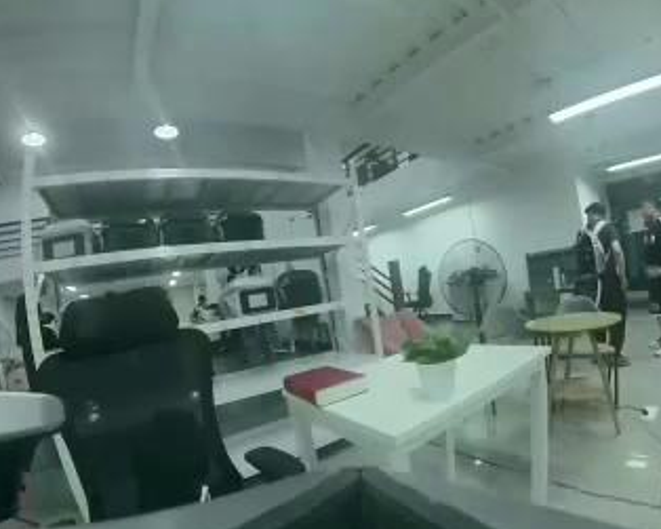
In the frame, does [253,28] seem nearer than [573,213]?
Yes

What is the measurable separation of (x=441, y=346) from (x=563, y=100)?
3.766 metres

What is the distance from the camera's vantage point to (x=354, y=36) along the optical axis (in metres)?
2.122

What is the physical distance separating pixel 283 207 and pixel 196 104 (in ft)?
3.566

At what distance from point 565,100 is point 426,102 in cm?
160.1

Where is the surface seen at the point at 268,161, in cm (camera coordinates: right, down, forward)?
(-62.6, -104.2, 317.7)

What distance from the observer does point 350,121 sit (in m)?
3.019

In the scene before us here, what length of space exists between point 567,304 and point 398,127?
2457 millimetres

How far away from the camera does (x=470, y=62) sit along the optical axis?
2.418m

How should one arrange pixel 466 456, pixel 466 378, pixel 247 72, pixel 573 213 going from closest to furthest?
pixel 466 378, pixel 466 456, pixel 247 72, pixel 573 213

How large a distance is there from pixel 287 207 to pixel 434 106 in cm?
192.5

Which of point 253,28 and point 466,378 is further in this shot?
point 253,28

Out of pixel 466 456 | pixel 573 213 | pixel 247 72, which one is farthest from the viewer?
pixel 573 213

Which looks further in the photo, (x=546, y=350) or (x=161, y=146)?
(x=161, y=146)

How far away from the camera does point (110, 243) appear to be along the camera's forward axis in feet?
4.983

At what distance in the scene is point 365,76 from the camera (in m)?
2.598

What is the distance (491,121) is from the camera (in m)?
3.447

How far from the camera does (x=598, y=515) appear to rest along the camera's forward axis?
76.7cm

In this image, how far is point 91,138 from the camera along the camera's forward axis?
7.821 feet

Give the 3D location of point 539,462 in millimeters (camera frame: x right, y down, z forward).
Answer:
(805, 744, 916)

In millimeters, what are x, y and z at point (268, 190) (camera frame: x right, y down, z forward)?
(-426, -509, 2183)

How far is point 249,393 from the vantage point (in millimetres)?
1616

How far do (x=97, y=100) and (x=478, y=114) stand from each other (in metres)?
3.628
